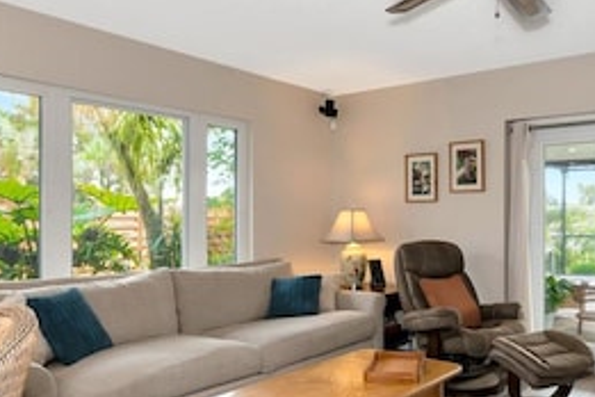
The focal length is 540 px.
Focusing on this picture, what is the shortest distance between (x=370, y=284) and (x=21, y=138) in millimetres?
2622

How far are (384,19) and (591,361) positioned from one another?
94.3 inches

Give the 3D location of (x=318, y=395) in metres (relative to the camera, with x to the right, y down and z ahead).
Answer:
(0.11, 0.87, 2.35)

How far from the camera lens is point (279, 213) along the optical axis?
16.1 ft

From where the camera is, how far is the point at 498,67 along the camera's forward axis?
13.7 feet

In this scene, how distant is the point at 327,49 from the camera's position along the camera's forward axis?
13.3 ft

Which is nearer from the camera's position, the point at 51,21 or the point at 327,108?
the point at 51,21

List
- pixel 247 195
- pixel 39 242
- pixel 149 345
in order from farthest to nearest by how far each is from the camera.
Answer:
1. pixel 247 195
2. pixel 39 242
3. pixel 149 345

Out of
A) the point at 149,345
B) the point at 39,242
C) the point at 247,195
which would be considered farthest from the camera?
the point at 247,195

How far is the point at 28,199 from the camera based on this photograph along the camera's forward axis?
3831mm

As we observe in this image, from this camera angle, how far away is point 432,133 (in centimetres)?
462

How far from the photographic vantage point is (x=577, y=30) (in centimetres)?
326

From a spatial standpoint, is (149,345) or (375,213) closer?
(149,345)

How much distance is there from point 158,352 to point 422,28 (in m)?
2.46

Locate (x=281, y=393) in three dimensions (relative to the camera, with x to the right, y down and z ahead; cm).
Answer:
(-4, 87, 242)

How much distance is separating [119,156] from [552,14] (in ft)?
9.99

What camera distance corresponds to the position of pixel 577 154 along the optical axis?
12.5 feet

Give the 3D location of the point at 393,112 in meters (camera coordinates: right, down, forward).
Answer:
(0.93, -0.77, 4.91)

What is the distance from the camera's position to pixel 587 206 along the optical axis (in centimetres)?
376

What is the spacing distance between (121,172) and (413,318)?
7.54ft

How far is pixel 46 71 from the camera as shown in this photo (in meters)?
3.83

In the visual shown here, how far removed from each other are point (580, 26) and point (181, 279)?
3.06 metres

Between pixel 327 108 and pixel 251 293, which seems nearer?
pixel 251 293
